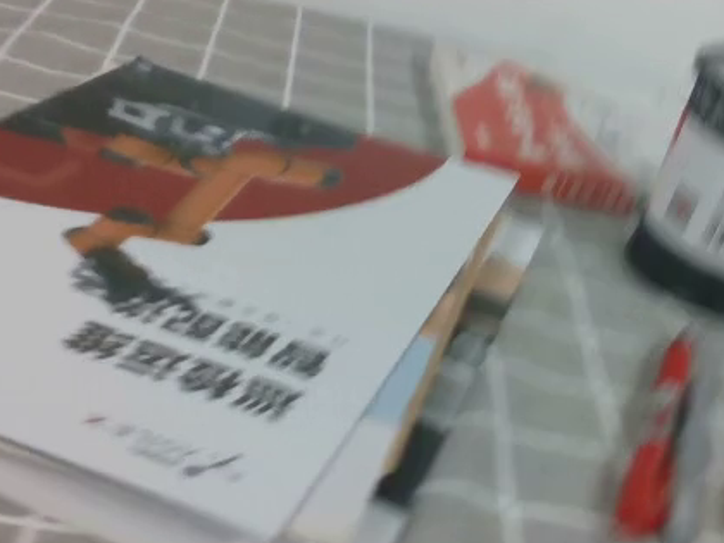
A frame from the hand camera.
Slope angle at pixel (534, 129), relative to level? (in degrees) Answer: 1 degree
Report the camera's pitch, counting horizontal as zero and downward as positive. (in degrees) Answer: 30 degrees
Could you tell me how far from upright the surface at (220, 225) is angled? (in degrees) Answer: 87 degrees
